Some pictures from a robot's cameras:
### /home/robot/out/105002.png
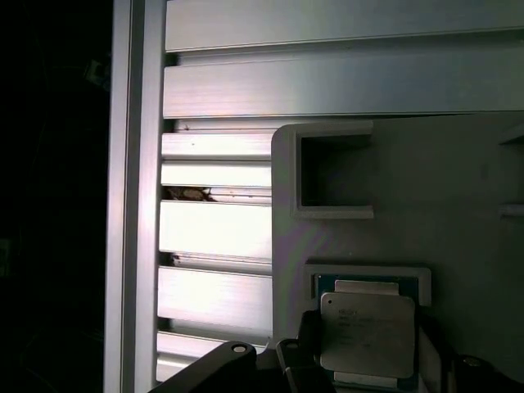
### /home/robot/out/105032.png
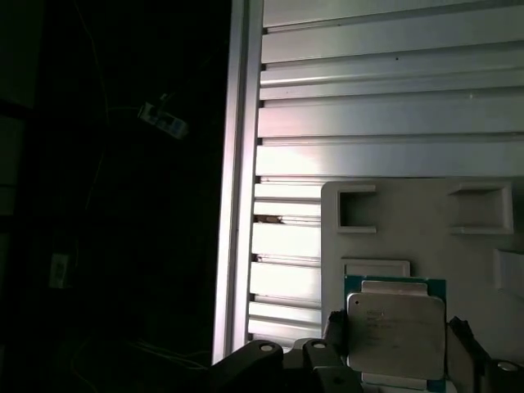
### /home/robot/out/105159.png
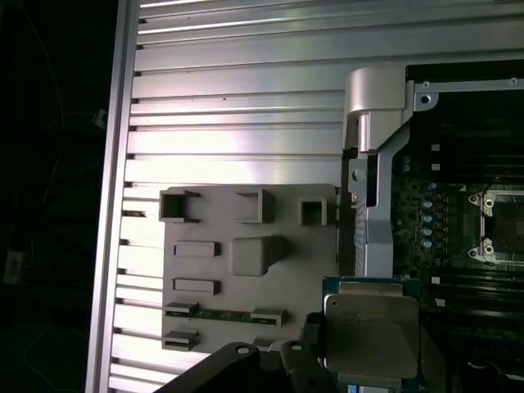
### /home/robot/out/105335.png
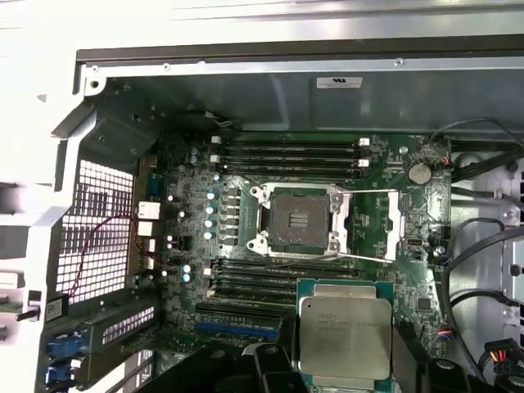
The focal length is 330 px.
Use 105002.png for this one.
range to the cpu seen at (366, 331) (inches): 6.1
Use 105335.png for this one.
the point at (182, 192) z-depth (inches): 12.9
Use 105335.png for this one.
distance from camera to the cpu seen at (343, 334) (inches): 5.7
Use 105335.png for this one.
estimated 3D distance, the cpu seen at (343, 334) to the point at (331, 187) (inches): 6.8
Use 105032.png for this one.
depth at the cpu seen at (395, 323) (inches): 6.3
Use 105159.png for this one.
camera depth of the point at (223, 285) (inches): 14.8
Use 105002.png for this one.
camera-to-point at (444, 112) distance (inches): 6.0
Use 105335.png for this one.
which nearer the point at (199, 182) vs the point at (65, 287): point at (65, 287)
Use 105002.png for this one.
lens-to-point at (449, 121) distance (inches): 5.8
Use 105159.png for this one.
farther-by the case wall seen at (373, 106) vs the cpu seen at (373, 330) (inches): 2.1
